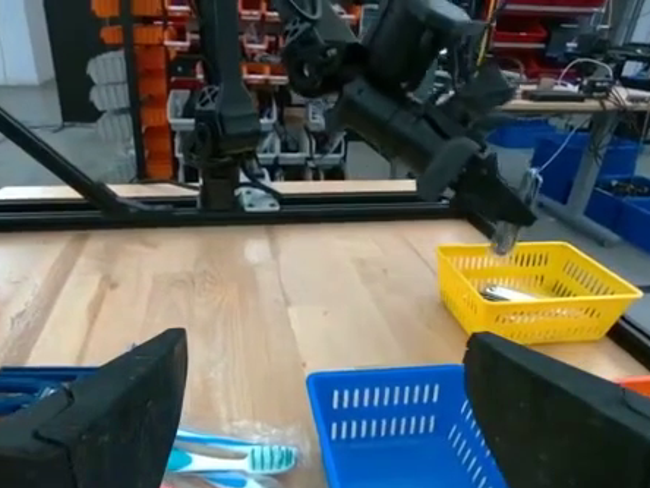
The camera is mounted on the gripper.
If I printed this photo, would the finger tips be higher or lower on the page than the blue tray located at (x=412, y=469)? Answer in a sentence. In the photo, the finger tips appear higher than the blue tray located at (x=412, y=469).
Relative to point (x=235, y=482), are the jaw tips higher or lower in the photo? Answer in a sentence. The jaw tips are higher in the photo.
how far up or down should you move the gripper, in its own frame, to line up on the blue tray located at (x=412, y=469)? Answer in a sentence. The gripper's vertical error to the blue tray located at (x=412, y=469), expressed in its own frame, is 17.9 centimeters down.
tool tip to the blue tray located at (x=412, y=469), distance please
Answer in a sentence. From the fingertips, the distance to the blue tray located at (x=412, y=469) comes to 24.5 centimeters.
